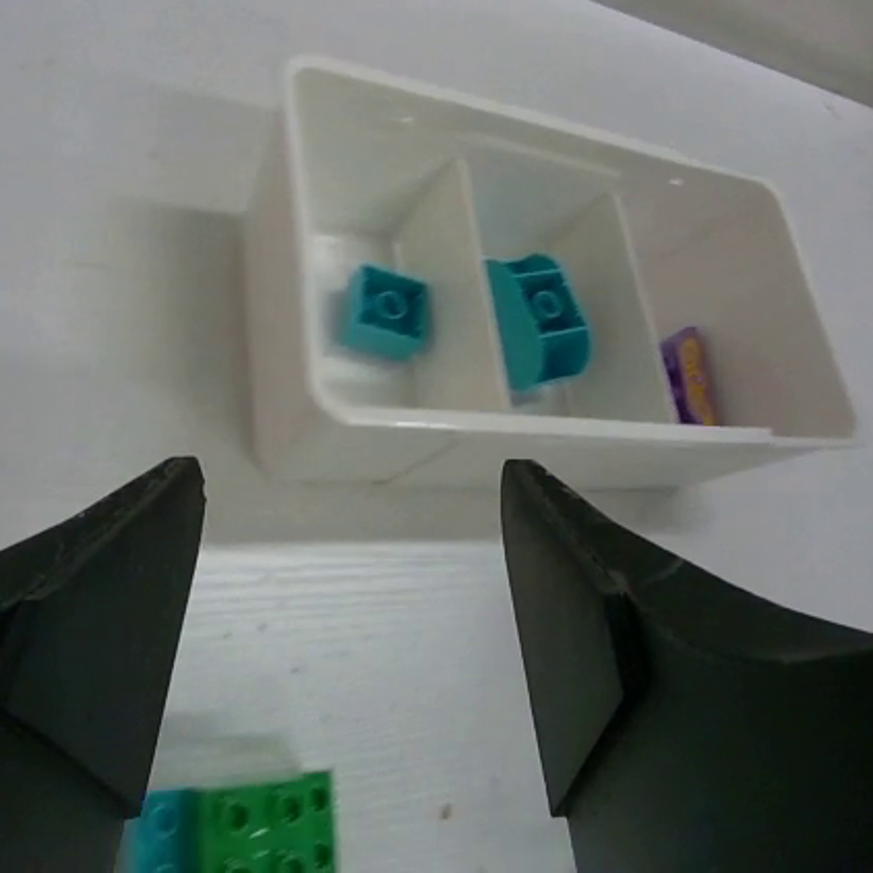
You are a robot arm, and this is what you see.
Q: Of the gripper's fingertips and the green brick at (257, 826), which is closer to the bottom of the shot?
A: The green brick at (257, 826)
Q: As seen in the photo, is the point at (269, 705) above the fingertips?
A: No
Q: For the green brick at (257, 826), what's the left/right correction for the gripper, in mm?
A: Left by 33 mm
